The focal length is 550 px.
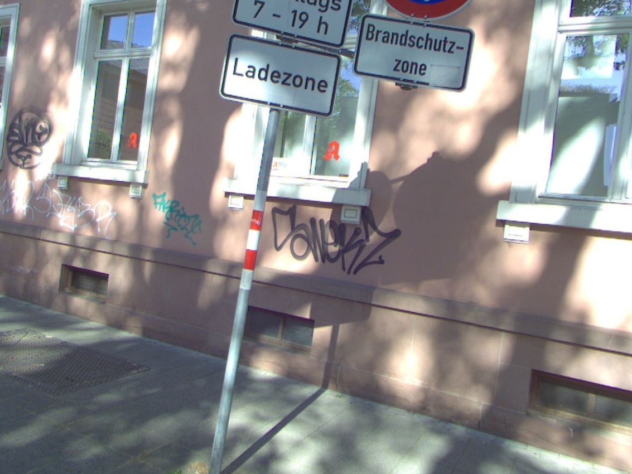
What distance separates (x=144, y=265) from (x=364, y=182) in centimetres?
247

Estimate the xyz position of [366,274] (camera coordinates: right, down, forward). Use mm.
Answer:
(417, 304, 4684)

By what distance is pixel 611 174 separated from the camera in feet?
14.9

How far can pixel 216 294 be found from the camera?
5.21 m

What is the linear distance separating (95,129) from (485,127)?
4570 millimetres

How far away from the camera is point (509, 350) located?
13.5 ft

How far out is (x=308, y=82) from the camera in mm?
2712

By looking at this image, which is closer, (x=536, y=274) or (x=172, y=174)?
(x=536, y=274)

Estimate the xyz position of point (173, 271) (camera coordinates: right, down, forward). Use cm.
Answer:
(-144, 33, 544)

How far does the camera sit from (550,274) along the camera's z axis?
4.13 meters

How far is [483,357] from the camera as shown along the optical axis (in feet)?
13.7

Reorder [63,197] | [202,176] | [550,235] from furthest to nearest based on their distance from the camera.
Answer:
[63,197] > [202,176] > [550,235]

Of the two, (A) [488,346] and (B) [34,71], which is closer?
(A) [488,346]

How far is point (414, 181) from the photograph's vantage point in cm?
456

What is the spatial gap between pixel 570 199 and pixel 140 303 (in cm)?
405

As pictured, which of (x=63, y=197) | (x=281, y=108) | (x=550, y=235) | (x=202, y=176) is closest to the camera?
(x=281, y=108)

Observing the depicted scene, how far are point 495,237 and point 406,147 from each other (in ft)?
3.20

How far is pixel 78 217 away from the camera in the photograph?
6.18 metres

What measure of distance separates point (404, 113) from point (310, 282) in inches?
62.1

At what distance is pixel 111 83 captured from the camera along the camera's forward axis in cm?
673

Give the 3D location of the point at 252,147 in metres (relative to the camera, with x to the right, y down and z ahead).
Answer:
(-0.62, -0.83, 5.28)

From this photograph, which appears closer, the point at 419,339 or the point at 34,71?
the point at 419,339

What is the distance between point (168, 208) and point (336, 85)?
10.9 ft
